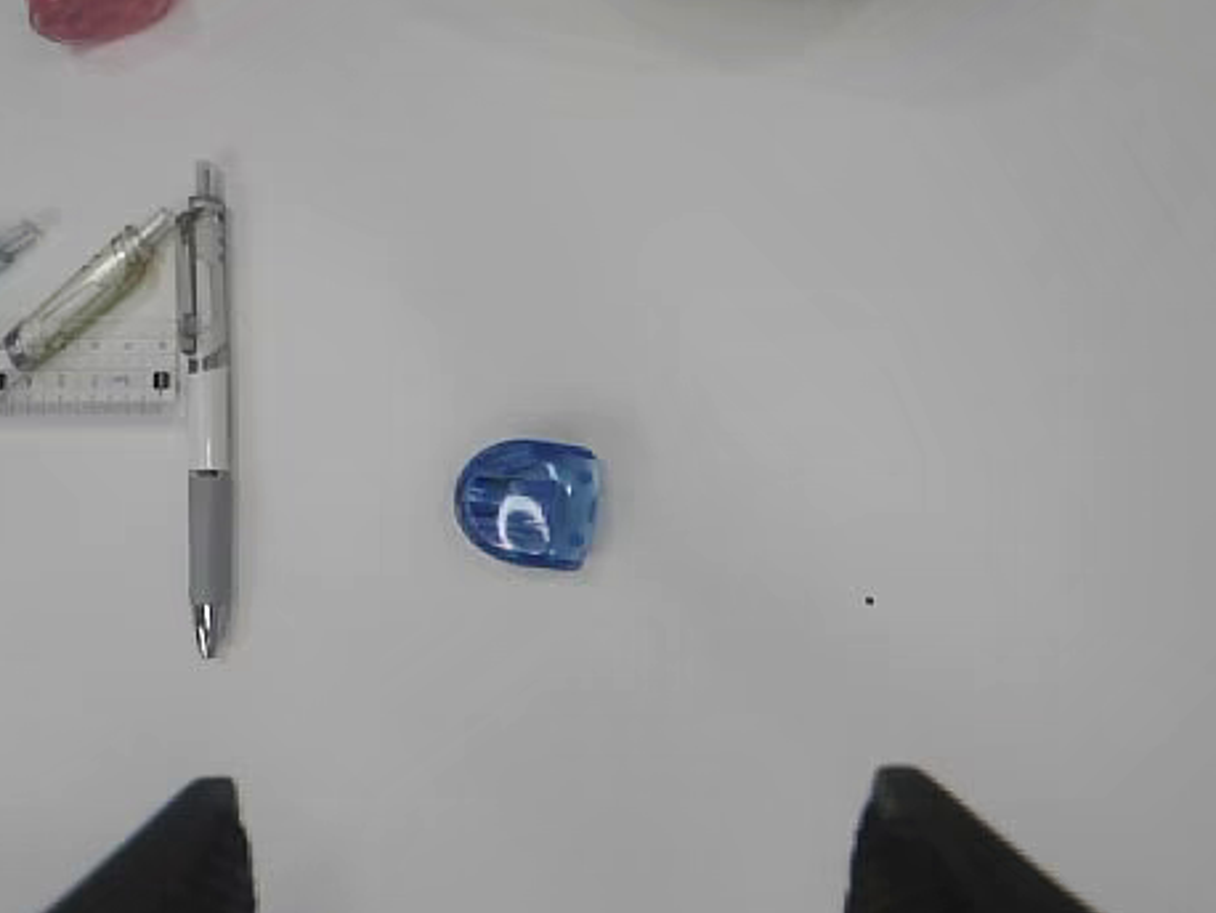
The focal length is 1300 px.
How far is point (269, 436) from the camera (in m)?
0.398
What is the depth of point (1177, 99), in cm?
38.3
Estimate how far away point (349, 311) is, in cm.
39.9
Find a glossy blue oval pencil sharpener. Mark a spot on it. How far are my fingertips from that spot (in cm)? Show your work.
Where the fingertips would meet: pixel (542, 808), depth: about 12.1 cm
Glossy blue oval pencil sharpener: pixel (529, 494), depth: about 37.1 cm
Forward = object depth - fingertip depth = 37.1 - 12.1 = 25.0 cm
Right of the fingertips: about -0.6 cm
Down from the fingertips: about -3.7 cm
Total distance = sqrt(forward^2 + right^2 + down^2) = sqrt(25.0^2 + (-0.6)^2 + (-3.7)^2) = 25.3 cm
